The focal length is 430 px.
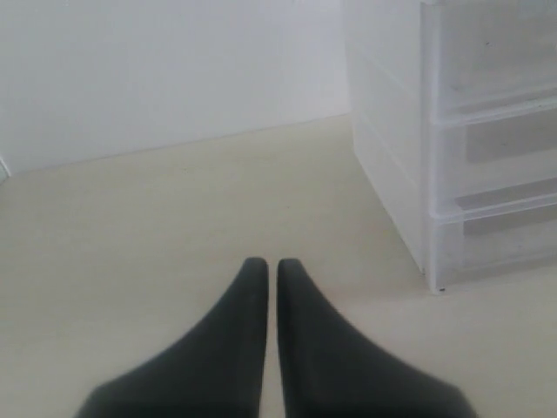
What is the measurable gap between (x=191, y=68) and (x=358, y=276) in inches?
14.92

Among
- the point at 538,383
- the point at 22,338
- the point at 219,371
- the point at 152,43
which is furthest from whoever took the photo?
the point at 152,43

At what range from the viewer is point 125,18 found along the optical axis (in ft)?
1.798

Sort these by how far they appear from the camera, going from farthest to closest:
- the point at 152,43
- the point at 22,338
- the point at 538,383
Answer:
the point at 152,43
the point at 22,338
the point at 538,383

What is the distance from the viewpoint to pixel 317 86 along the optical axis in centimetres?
61.4

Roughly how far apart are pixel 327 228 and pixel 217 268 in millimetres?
112

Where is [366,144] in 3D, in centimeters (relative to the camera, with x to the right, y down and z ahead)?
(9.5, -4.8, 45.0)

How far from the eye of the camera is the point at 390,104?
1.103 feet

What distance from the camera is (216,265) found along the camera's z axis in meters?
0.396

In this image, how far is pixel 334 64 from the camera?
0.600 metres

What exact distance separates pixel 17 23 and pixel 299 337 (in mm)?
614

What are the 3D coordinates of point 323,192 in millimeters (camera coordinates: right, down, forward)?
(51, 3, 470)

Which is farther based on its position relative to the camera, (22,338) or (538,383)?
(22,338)

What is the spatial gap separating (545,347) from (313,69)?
0.436 m

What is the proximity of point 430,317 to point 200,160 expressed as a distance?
1.232 feet

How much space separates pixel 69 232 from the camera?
0.486m

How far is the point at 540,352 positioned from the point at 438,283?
7.7 centimetres

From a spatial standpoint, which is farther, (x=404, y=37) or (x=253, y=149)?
(x=253, y=149)

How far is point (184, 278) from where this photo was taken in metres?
0.387

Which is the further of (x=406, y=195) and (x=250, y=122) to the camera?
(x=250, y=122)

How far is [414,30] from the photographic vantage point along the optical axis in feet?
0.833

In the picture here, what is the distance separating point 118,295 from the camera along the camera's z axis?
38.2 centimetres

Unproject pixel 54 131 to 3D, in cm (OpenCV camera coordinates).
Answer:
(-31.8, -8.3, 61.8)
